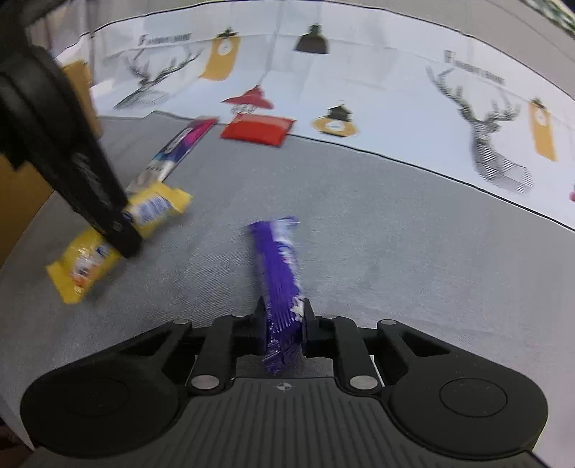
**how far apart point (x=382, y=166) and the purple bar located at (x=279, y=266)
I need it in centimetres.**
25.4 cm

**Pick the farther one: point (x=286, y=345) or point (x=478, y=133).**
Point (x=478, y=133)

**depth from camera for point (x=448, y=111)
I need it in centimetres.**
34.3 cm

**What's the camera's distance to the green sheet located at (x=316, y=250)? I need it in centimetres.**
Not in this picture

